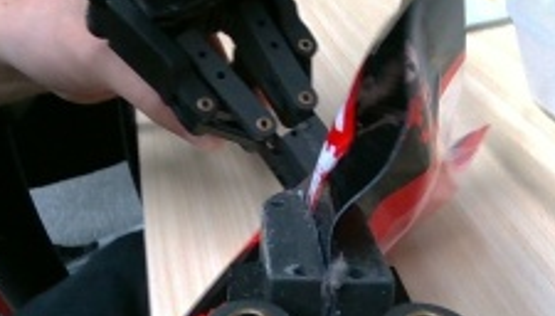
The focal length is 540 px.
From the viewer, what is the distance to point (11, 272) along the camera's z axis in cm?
43.7

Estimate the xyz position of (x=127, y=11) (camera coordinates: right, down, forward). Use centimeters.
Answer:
(-5.4, -5.2, 19.2)

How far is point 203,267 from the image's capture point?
24.3 cm

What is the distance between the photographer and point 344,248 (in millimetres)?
82

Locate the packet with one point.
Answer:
(403, 104)

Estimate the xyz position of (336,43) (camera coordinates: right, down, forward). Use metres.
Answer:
(0.037, -0.073, 0.351)

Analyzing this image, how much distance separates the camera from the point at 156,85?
201mm

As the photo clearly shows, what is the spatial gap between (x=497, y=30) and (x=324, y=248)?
25.6 centimetres

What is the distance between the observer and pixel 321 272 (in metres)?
0.08

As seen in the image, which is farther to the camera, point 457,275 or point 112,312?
point 112,312

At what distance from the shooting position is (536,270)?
0.19 meters

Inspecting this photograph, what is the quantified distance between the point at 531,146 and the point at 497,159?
0.01m

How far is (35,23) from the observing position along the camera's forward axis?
0.24m

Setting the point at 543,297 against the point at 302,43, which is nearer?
the point at 543,297

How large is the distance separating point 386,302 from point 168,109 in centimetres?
15.4

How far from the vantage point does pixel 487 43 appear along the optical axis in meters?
0.29

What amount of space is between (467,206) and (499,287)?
0.04 meters

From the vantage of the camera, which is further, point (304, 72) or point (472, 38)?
point (472, 38)
